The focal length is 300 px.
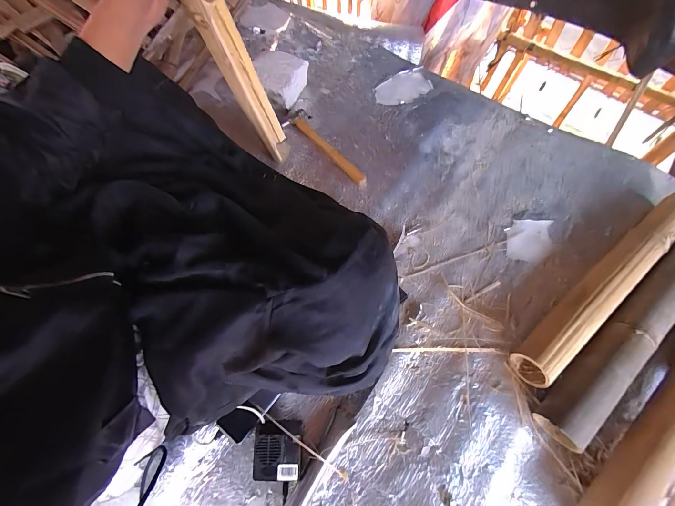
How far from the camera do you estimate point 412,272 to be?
62.2 cm

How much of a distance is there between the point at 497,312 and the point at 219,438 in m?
0.534

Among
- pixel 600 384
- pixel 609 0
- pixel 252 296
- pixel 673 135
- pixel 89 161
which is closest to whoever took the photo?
pixel 252 296

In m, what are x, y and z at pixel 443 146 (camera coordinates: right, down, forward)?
(0.263, -0.266, 0.754)

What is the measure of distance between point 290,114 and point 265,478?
0.743 metres

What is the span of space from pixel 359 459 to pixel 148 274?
0.424 m

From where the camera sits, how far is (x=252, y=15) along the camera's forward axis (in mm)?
896

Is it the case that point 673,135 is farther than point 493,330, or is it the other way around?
point 673,135

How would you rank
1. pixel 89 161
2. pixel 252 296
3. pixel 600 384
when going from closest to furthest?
1. pixel 252 296
2. pixel 89 161
3. pixel 600 384

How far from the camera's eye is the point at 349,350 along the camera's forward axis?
0.376 metres

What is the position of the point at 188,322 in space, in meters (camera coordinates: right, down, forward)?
(-0.180, 0.084, 0.367)

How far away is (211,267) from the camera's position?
0.390 meters

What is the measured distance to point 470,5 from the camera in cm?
107.8

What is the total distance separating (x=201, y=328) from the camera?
36.0 centimetres

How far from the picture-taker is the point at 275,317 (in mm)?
367

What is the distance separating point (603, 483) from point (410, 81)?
929mm

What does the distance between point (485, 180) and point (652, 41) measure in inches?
31.16

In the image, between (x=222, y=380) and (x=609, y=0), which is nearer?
(x=222, y=380)

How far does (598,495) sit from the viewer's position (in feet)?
1.486

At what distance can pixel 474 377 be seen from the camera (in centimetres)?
52.9

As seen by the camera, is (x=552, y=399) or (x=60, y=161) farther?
(x=552, y=399)

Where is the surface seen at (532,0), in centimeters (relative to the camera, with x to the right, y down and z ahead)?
(63.4, -82.2, 98.9)

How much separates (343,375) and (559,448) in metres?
0.390
